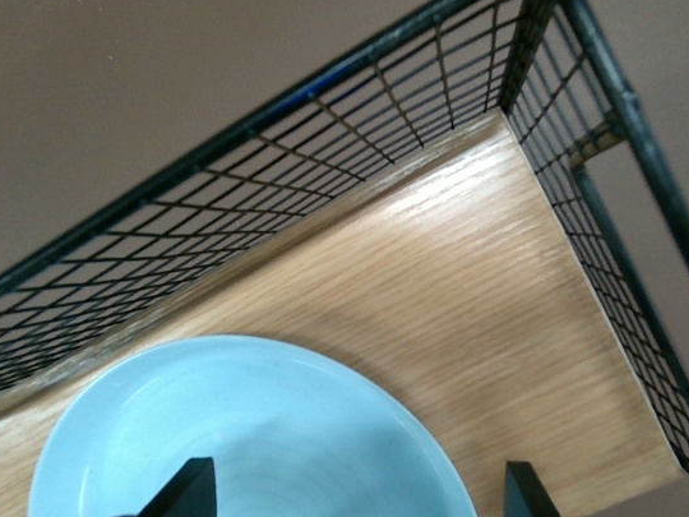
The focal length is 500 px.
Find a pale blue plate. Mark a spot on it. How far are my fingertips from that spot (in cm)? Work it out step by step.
Where the fingertips would meet: pixel (364, 474), depth ≈ 16.4 cm
Pale blue plate: pixel (345, 503), depth ≈ 19.4 cm
Forward = object depth - fingertip depth = 19.4 - 16.4 = 3.0 cm
Right of the fingertips ≈ -1.0 cm
Down from the fingertips ≈ 2.3 cm
Total distance = sqrt(forward^2 + right^2 + down^2) = sqrt(3.0^2 + (-1.0)^2 + 2.3^2) = 3.9 cm
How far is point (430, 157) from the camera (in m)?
0.178
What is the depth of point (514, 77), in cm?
14.2
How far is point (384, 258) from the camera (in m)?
0.185
